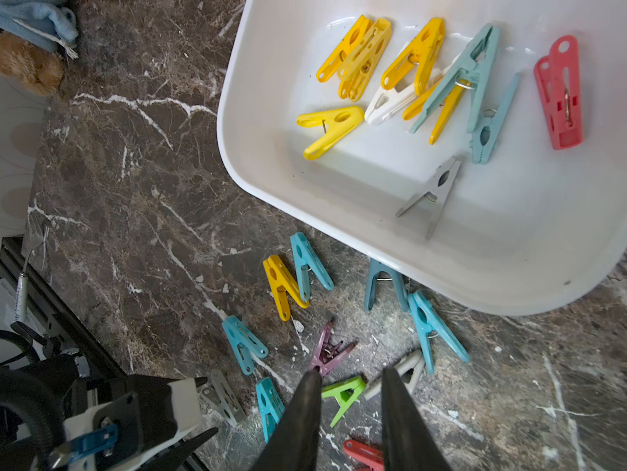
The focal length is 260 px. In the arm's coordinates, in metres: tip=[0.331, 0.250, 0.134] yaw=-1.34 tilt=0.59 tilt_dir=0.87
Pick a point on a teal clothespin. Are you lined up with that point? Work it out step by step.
Teal clothespin: pixel (427, 321)
Going straight down, the gripper lands at: (405, 308)
Error right in the image ≈ 0.016 m
Error up in the image ≈ -0.008 m
Image right, in the arm's axes = (cos(yaw), sin(yaw)) = (cos(-1.34), sin(-1.34)) = (0.229, -0.973)
Image up, in the arm's axes = (-sin(yaw), cos(yaw)) = (0.973, 0.229)
Move = error right × image right + error up × image up = 0.016 × (0.229, -0.973) + (-0.008) × (0.973, 0.229) = (-0.004, -0.017) m
New position = tip + move = (0.331, 0.250) + (-0.004, -0.017) = (0.327, 0.233) m
Distance to move = √((-0.004)² + (-0.017)²) = 0.017 m
Lined up (within 0.02 m)? 0.017 < 0.02, so yes
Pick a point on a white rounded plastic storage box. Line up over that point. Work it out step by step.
White rounded plastic storage box: pixel (545, 213)
Going straight down, the gripper lands at: (405, 308)
Error right in the image ≈ 0.088 m
Error up in the image ≈ 0.065 m
Image right, in the arm's axes = (cos(yaw), sin(yaw)) = (cos(-1.34), sin(-1.34)) = (0.229, -0.973)
Image up, in the arm's axes = (-sin(yaw), cos(yaw)) = (0.973, 0.229)
Move = error right × image right + error up × image up = 0.088 × (0.229, -0.973) + 0.065 × (0.973, 0.229) = (0.083, -0.071) m
New position = tip + move = (0.331, 0.250) + (0.083, -0.071) = (0.414, 0.179) m
Distance to move = √(0.083² + (-0.071)²) = 0.109 m
Lined up already (within 0.02 m)? 0.109 ≥ 0.02, so no
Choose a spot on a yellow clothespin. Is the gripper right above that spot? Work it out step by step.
Yellow clothespin: pixel (341, 120)
Going straight down, the gripper lands at: (405, 308)
Error right in the image ≈ -0.052 m
Error up in the image ≈ 0.138 m
Image right, in the arm's axes = (cos(yaw), sin(yaw)) = (cos(-1.34), sin(-1.34)) = (0.229, -0.973)
Image up, in the arm's axes = (-sin(yaw), cos(yaw)) = (0.973, 0.229)
Move = error right × image right + error up × image up = -0.052 × (0.229, -0.973) + 0.138 × (0.973, 0.229) = (0.122, 0.082) m
New position = tip + move = (0.331, 0.250) + (0.122, 0.082) = (0.453, 0.332) m
Distance to move = √(0.122² + 0.082²) = 0.147 m
Lined up (within 0.02 m)? 0.147 ≥ 0.02, so no
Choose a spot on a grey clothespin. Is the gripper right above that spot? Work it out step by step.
Grey clothespin: pixel (438, 185)
Going straight down, the gripper lands at: (405, 308)
Error right in the image ≈ 0.022 m
Error up in the image ≈ 0.085 m
Image right, in the arm's axes = (cos(yaw), sin(yaw)) = (cos(-1.34), sin(-1.34)) = (0.229, -0.973)
Image up, in the arm's axes = (-sin(yaw), cos(yaw)) = (0.973, 0.229)
Move = error right × image right + error up × image up = 0.022 × (0.229, -0.973) + 0.085 × (0.973, 0.229) = (0.088, -0.002) m
New position = tip + move = (0.331, 0.250) + (0.088, -0.002) = (0.419, 0.248) m
Distance to move = √(0.088² + (-0.002)²) = 0.088 m
Lined up (within 0.02 m)? 0.088 ≥ 0.02, so no
